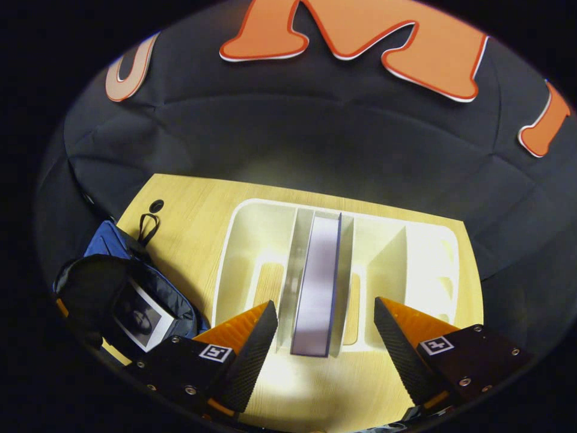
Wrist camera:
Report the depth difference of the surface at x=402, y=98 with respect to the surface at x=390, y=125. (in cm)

-5.2

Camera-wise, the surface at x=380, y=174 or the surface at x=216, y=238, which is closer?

surface at x=380, y=174

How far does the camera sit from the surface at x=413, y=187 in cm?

37.5

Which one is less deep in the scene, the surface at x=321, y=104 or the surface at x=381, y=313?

surface at x=381, y=313

